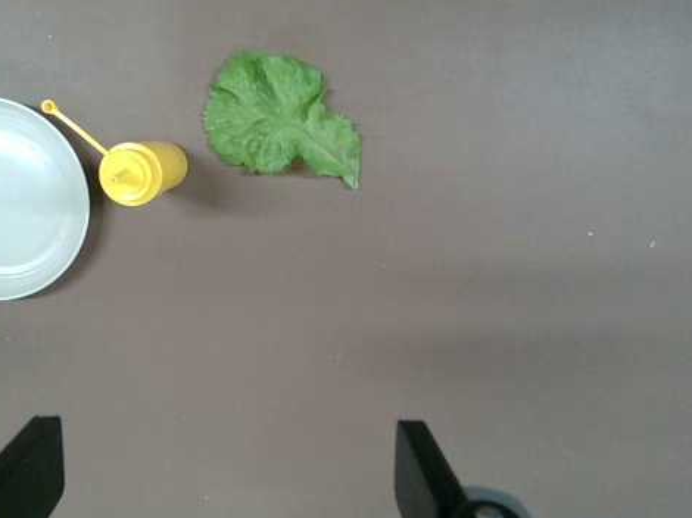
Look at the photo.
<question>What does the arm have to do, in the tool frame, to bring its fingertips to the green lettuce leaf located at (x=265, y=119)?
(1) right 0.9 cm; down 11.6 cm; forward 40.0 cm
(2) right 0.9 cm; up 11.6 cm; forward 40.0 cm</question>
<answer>(2) right 0.9 cm; up 11.6 cm; forward 40.0 cm</answer>
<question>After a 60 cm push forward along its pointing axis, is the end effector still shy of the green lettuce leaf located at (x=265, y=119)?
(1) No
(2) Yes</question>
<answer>(1) No</answer>
